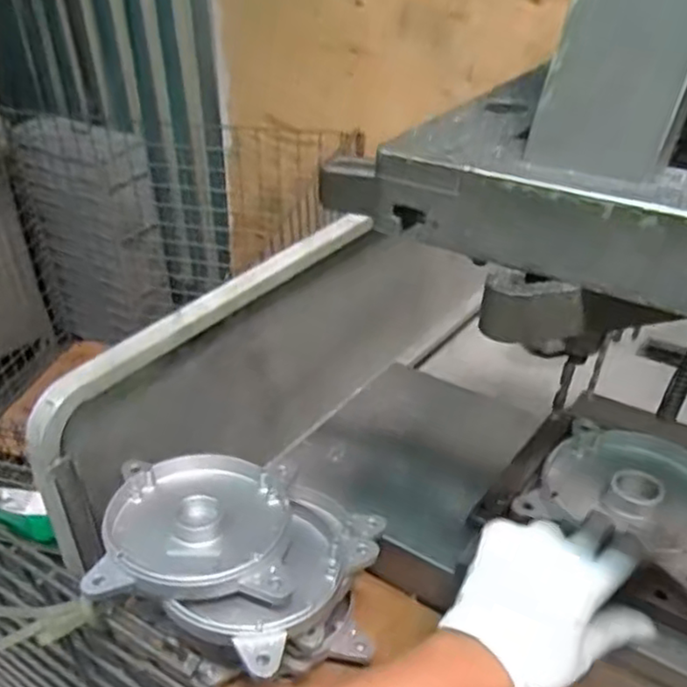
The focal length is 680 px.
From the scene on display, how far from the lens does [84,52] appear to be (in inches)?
90.65

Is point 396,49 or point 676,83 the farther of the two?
point 396,49

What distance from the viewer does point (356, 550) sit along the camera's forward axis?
505mm

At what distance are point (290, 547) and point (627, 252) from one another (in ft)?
1.03

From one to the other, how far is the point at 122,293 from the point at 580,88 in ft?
6.39

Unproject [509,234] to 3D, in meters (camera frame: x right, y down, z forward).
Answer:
(0.074, -0.044, 0.335)

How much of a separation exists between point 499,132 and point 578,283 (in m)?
0.10

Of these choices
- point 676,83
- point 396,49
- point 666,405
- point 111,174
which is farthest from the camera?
point 111,174

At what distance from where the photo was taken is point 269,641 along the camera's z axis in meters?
0.42

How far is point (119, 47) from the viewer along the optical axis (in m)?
2.20

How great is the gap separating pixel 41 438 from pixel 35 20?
7.720 ft

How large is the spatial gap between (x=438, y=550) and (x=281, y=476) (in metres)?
0.17

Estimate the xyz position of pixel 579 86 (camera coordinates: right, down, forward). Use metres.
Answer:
(0.098, -0.103, 0.329)

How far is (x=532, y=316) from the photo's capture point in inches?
12.86

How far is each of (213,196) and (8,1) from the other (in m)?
0.99

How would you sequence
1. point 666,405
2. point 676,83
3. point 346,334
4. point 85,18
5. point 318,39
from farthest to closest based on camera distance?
point 85,18 > point 318,39 > point 346,334 > point 666,405 > point 676,83

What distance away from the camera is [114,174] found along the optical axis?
201.9cm

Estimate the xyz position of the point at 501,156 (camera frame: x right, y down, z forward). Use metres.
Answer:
(0.071, -0.081, 0.349)

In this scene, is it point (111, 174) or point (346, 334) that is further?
point (111, 174)

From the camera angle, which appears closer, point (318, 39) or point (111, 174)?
point (318, 39)

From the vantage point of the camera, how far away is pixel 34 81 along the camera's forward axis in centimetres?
250.4

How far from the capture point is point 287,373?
76.0 cm

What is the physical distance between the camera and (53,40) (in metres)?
2.42
